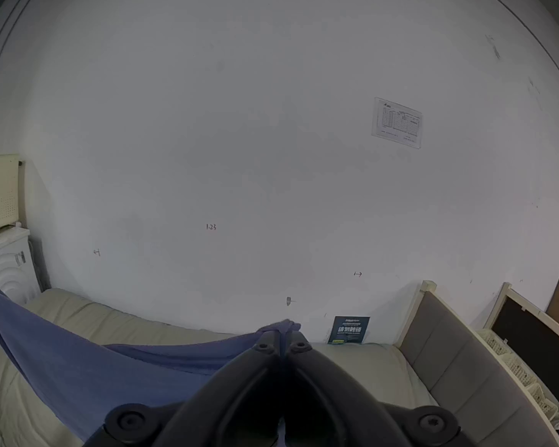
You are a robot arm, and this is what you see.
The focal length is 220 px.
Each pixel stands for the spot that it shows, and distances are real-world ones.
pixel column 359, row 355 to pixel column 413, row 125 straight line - 39 inches
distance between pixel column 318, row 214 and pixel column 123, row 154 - 34 inches
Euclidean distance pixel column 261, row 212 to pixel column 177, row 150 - 16 inches
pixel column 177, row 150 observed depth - 30 inches
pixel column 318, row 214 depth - 31 inches
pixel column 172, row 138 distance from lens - 29 inches
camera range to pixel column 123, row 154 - 30 inches
